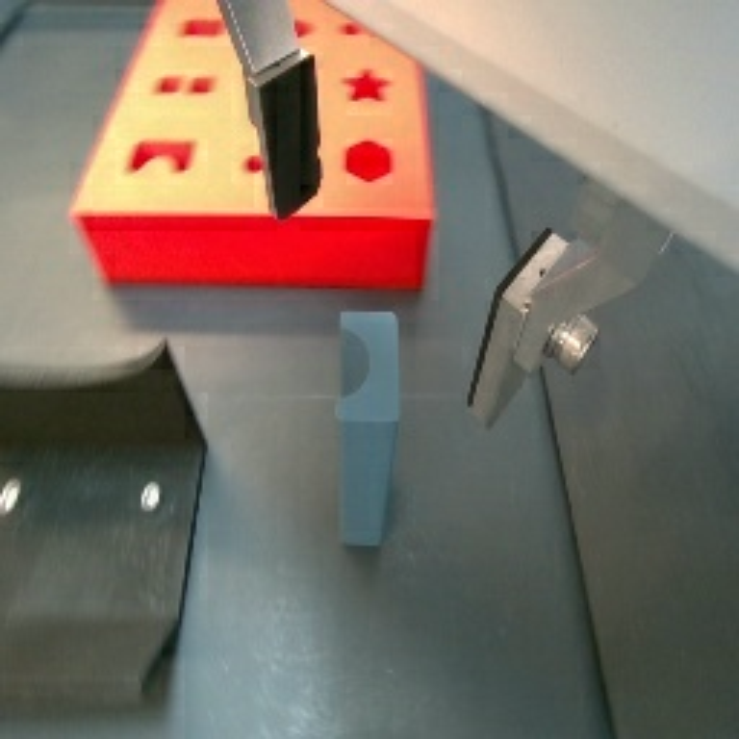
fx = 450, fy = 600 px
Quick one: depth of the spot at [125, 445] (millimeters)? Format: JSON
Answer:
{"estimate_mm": 255}
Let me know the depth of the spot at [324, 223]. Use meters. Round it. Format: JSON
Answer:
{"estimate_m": 0.29}
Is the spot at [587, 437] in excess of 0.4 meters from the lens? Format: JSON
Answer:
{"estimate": false}
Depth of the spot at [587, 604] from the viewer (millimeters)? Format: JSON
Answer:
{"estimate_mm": 230}
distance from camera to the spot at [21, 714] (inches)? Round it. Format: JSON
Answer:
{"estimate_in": 8}
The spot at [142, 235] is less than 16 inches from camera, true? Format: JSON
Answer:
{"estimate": true}
